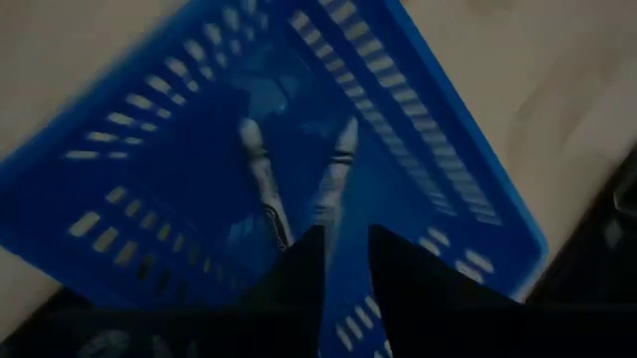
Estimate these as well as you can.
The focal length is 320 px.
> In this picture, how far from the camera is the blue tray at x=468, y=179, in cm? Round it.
13
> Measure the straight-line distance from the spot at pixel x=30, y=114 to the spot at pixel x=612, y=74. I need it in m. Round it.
0.31
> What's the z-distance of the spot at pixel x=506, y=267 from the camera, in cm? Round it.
14
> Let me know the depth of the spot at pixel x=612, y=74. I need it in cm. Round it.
20
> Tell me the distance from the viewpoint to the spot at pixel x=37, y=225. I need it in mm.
75
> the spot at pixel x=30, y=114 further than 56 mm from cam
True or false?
true
